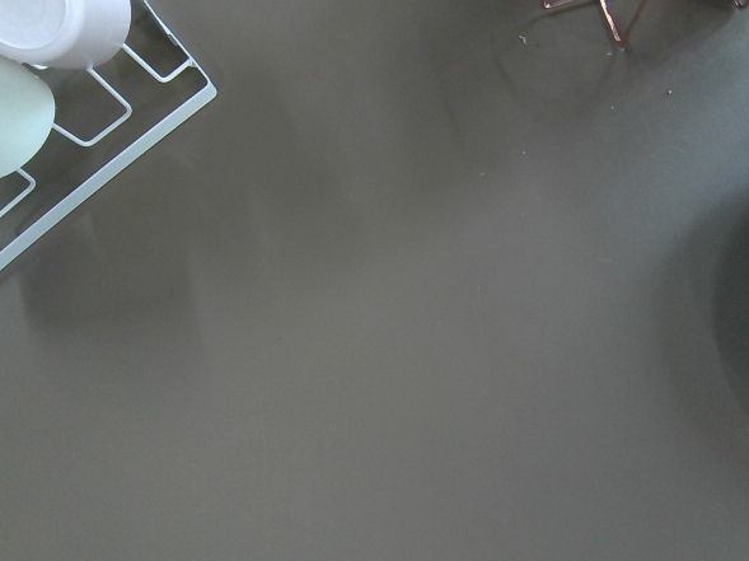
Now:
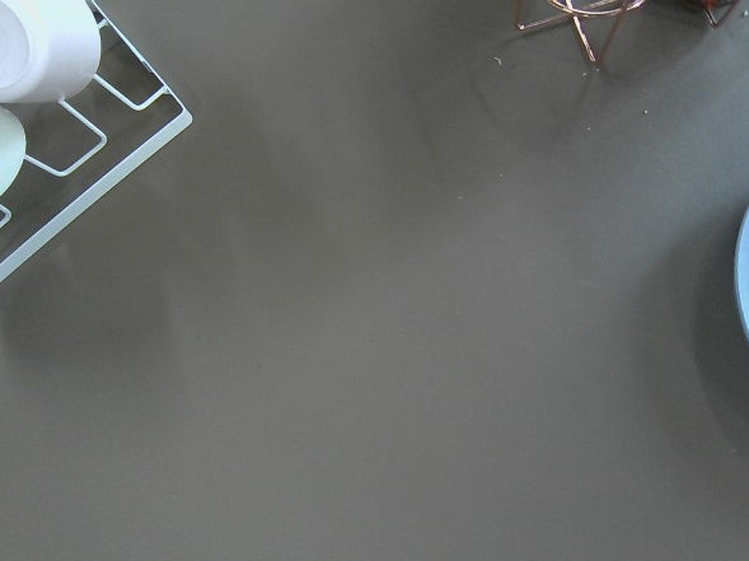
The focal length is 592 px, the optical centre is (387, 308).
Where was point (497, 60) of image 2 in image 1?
[522, 39]
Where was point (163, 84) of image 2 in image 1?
[188, 57]
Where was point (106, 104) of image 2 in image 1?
[132, 76]
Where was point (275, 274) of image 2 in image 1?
[297, 247]
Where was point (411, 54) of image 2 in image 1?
[435, 31]
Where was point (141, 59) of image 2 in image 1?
[168, 31]
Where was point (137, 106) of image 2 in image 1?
[163, 78]
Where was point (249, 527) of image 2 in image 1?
[268, 496]
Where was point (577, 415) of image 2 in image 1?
[596, 391]
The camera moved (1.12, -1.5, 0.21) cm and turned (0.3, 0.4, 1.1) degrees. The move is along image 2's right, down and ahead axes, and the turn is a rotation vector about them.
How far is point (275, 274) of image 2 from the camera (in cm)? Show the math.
In image 1: (297, 247)
Lens distortion: small
Without the rotation = (297, 247) rotated by (-0.3, -0.4, -1.1) degrees = (292, 252)
Parallax in y = 252 - 274 = -22 px
Pixels from centre = 252 - 308 = -56 px
Depth = (focal length * move down - pixels from centre * move ahead) / parallax = (592 * (-1.5) - (-56) * 0.21) / (-22) = (-888 - (-11.76)) / (-22) = -876.24 / (-22) = 39.8 cm
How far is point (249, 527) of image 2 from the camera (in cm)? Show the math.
In image 1: (268, 496)
Lens distortion: small
Without the rotation = (268, 496) rotated by (-0.3, -0.4, -1.1) degrees = (267, 502)
Parallax in y = 502 - 527 = -25 px
Pixels from centre = 502 - 308 = 194 px
Depth = (focal length * move down - pixels from centre * move ahead) / parallax = (592 * (-1.5) - 194 * 0.21) / (-25) = (-888 - 40.74) / (-25) = -928.74 / (-25) = 37.1 cm
